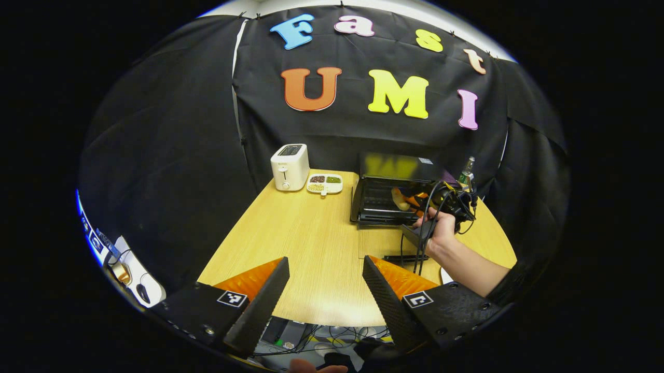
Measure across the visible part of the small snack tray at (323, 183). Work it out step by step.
Actual size ≈ 14.4 cm
Opposite edges: (306, 184), (342, 184)
Size in the image = 342 - 306 = 36 px
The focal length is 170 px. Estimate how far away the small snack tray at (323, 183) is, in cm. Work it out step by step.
Depth = focal length · actual size / size in the image = 170 · 14.4 / 36 = 68.0 cm
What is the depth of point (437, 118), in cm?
67.8
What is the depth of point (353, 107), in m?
0.72
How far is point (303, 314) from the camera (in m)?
0.25
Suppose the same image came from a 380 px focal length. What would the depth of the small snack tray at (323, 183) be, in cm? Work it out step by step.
Depth = focal length · actual size / size in the image = 380 · 14.4 / 36 = 152.0 cm
